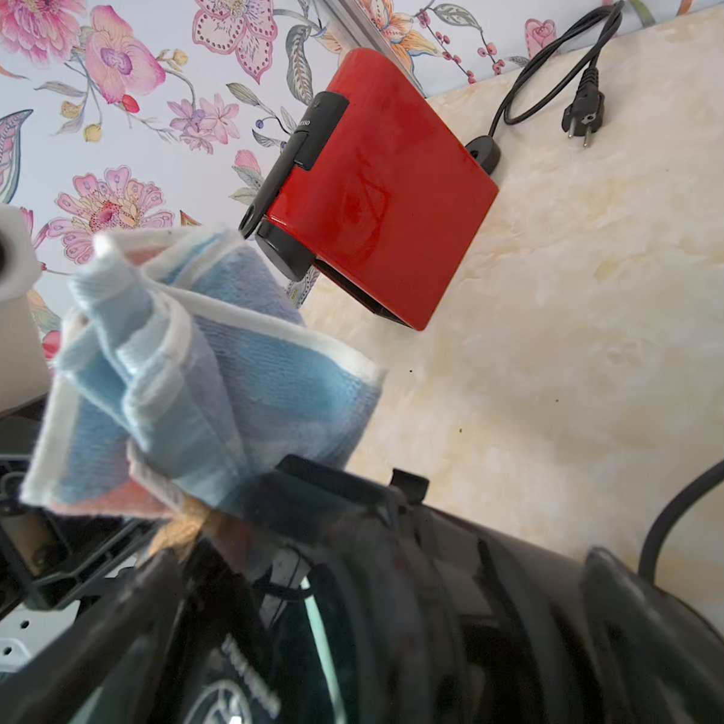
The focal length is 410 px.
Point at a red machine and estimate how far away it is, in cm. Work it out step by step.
Pixel: (376, 194)
Edge pixels: (289, 140), (470, 242)
Size in the image = √((470 - 289)² + (242 - 140)²) = 208 px
True size ≈ 21.0 cm
Distance from the camera = focal length × true size / size in the image = 410 × 21.0 / 208 = 41.4 cm
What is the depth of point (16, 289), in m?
0.144
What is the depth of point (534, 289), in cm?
36.4
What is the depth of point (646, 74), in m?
0.381
